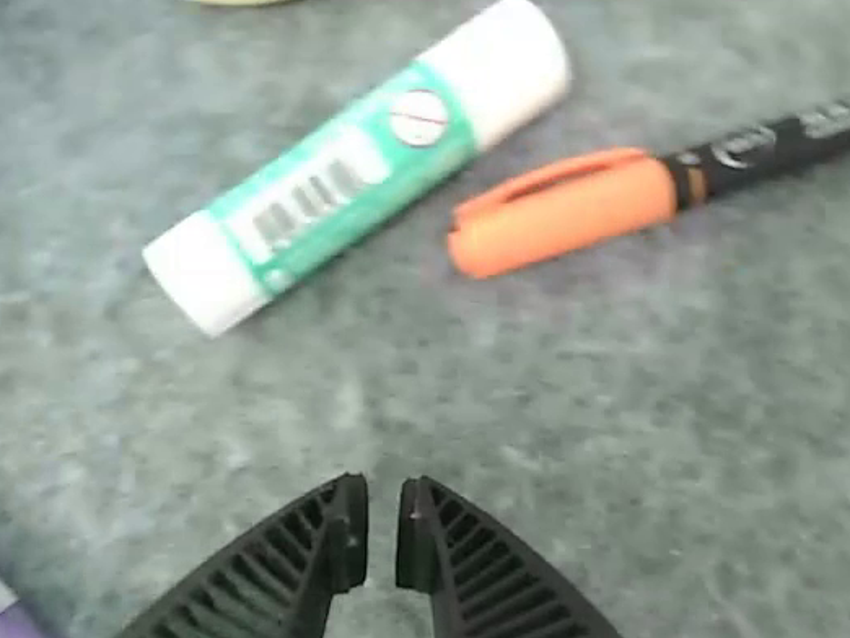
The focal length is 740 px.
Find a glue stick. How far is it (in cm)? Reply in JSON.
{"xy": [360, 160], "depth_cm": 12.6}
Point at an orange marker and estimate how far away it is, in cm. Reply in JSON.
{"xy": [570, 207], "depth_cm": 13.2}
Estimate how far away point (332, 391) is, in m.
0.141
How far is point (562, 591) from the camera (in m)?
0.100
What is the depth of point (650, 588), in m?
0.135
